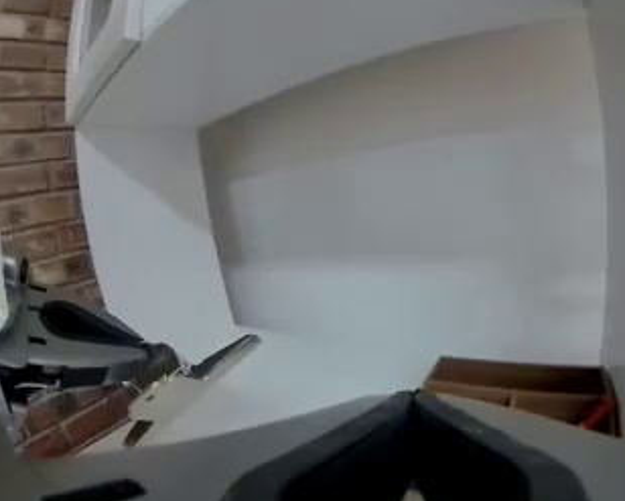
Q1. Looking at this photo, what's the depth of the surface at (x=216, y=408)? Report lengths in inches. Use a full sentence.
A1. The distance between the lens and the surface at (x=216, y=408) is 20 inches.

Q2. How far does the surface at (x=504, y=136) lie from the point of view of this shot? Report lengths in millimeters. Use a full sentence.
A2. From the viewpoint of this photo, the surface at (x=504, y=136) is 348 millimeters away.

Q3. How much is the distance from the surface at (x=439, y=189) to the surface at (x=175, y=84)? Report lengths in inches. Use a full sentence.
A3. As the crow flies, the surface at (x=439, y=189) to the surface at (x=175, y=84) is 16 inches.

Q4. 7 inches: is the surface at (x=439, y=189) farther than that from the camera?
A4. Yep

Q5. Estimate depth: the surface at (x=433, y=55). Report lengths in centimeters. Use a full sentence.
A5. From where the picture was taken, the surface at (x=433, y=55) is about 38 centimeters away.

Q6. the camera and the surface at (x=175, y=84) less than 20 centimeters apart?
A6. Nope

